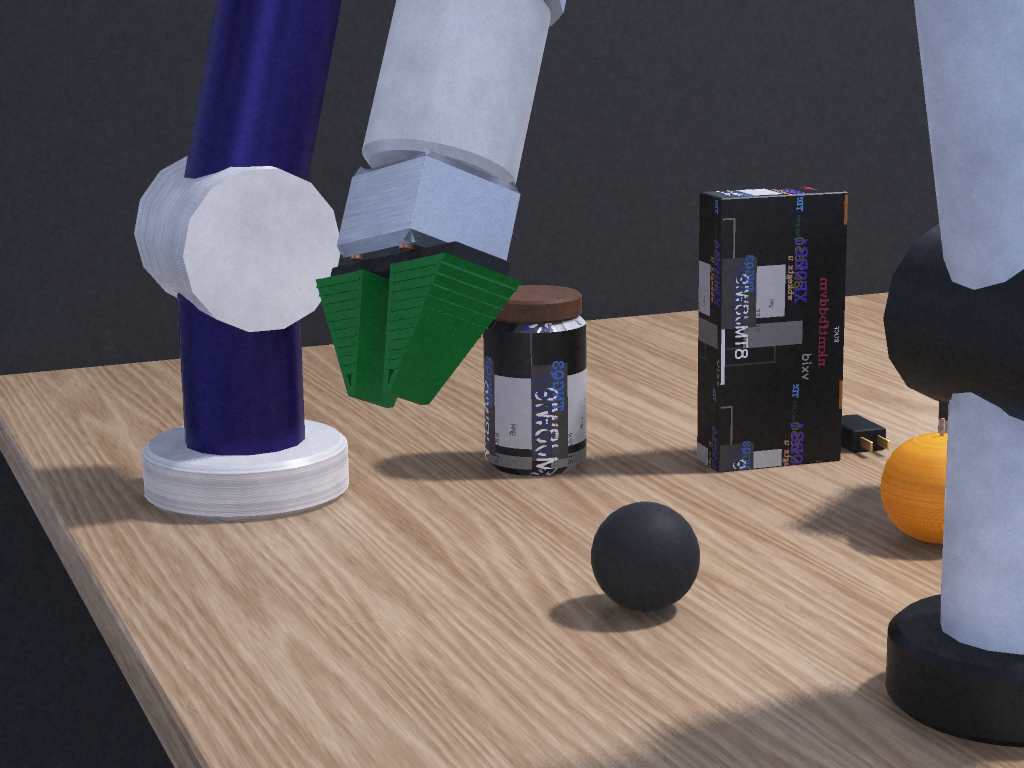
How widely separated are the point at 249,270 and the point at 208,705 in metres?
0.331

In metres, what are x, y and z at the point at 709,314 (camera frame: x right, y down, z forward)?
(0.129, -0.045, 1.207)

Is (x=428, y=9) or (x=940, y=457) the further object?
(x=940, y=457)

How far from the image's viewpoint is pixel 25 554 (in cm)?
156.8

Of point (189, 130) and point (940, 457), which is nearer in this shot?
point (940, 457)

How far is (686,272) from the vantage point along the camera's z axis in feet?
5.757

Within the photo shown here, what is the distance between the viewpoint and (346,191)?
5.283ft

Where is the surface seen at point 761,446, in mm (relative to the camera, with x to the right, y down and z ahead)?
(165, 41, 1220)

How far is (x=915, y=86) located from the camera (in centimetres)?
180.9

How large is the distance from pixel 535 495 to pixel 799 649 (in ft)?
0.979

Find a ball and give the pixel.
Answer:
(645, 556)

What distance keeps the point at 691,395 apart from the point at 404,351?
0.818 m

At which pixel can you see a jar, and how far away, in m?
(536, 383), 1.194 m

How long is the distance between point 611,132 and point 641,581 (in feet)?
2.724

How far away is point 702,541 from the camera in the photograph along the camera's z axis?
3.526 ft

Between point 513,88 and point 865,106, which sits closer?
point 513,88

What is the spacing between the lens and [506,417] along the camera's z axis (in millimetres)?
1205

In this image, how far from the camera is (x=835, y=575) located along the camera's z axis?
1.013 meters

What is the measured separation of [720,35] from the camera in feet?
5.633
